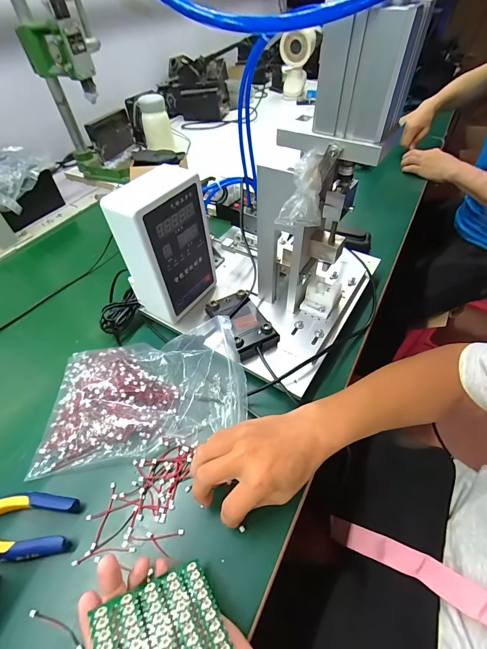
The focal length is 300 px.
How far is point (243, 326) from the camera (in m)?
0.407
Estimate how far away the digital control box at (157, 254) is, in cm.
40.4
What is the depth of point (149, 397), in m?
0.348
